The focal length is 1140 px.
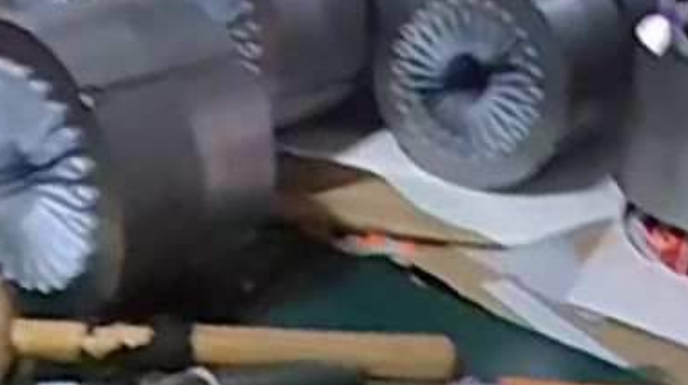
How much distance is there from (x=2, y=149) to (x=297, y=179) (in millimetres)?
218

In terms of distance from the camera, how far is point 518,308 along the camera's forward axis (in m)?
0.67

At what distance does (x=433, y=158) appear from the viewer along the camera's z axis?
83.1 cm

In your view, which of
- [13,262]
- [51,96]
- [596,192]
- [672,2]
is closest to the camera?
[51,96]

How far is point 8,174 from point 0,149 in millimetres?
14

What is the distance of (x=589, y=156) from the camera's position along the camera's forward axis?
2.592 ft

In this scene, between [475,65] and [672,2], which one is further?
[475,65]

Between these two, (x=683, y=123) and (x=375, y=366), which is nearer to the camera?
(x=375, y=366)

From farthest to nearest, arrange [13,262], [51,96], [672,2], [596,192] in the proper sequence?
1. [596,192]
2. [672,2]
3. [13,262]
4. [51,96]

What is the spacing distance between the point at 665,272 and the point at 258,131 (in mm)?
295

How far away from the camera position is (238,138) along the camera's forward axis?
0.57 metres

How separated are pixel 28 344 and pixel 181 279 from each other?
0.12 meters

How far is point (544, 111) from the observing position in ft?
2.52

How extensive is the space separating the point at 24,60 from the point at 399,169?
363 mm

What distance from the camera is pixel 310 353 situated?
56.2 cm

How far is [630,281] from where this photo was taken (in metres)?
0.73

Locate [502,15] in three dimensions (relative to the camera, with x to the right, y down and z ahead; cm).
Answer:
(10.6, -11.9, 76.1)

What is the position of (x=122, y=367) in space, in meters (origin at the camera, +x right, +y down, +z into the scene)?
(-0.105, 0.083, 0.544)

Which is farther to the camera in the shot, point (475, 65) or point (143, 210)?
point (475, 65)

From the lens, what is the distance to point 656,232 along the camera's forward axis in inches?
29.11

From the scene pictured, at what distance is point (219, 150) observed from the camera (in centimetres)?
56.6

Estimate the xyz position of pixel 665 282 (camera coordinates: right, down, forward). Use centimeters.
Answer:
(20.4, 5.8, 71.5)

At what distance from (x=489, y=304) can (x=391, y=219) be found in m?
0.10
